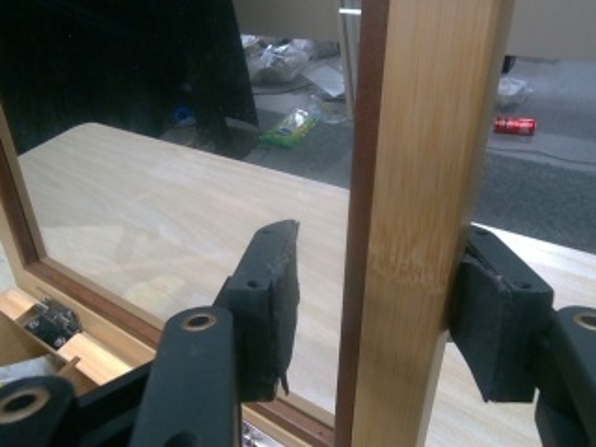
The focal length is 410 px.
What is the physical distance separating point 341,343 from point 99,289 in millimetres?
142

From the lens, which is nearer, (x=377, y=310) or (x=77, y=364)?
(x=377, y=310)

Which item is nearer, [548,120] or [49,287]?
[49,287]

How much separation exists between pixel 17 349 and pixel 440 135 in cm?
26.0

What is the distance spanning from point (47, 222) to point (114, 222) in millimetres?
51

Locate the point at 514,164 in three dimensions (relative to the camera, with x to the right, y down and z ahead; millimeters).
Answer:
(748, -202, 1332)

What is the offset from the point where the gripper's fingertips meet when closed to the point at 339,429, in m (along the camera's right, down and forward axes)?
(-0.007, 0.052, 0.002)

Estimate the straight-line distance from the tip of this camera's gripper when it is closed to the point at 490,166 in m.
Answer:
1.413

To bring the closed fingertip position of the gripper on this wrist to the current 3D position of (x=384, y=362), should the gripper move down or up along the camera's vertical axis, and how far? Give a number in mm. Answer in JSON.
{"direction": "down", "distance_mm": 22}

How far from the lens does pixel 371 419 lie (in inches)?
4.23

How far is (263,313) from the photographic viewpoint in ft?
0.244

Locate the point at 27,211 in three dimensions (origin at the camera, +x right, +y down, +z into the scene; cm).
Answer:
(-13.1, -0.6, 20.8)

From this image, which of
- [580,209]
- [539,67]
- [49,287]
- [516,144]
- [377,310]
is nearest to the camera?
[377,310]

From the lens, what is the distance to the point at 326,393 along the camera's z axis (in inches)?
4.86

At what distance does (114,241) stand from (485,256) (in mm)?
158

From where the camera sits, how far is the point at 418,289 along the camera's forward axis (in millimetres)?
73

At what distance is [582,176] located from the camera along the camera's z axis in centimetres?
123.0

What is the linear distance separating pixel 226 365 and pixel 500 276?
49 mm

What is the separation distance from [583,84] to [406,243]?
6.798 ft

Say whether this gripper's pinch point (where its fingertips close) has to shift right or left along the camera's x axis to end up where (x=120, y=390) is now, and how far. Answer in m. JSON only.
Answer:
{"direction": "left", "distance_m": 0.046}

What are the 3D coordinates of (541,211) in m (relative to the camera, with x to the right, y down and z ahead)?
(0.729, -0.037, 1.152)

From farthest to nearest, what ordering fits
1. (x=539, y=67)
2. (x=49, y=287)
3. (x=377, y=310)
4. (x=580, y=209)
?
(x=539, y=67), (x=580, y=209), (x=49, y=287), (x=377, y=310)

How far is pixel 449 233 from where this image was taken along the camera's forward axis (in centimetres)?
6.7

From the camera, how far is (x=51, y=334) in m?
0.207

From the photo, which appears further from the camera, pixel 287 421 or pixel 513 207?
pixel 513 207

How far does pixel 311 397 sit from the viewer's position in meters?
0.129

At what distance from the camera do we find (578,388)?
5.3 cm
